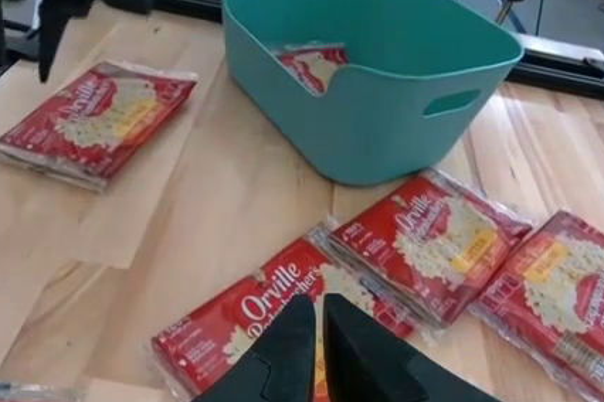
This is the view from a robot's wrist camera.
**What three-part shift, in the hand's frame, reaches the teal basket at (375, 129)?
[A] left by 2.5 inches, up by 0.2 inches, forward by 10.5 inches
[B] right by 2.5 inches, up by 0.2 inches, forward by 10.5 inches**
[B]

**How far must the fingertips go to be at the popcorn bag at (576, 295)?
[A] 5.4 inches
[B] 12.3 inches
[C] 8.1 inches**
[B]

**How far away is the packet at (434, 237) from the hand's fingertips?
[A] 10.8 inches
[B] 5.2 inches**
[A]

